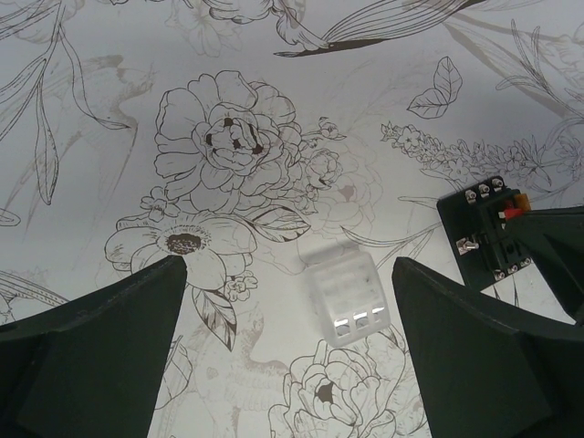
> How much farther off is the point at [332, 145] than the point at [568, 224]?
approximately 0.069 m
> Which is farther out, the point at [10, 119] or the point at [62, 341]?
the point at [10, 119]
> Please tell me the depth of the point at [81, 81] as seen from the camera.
approximately 0.236 m
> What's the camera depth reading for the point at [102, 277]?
approximately 0.234 m
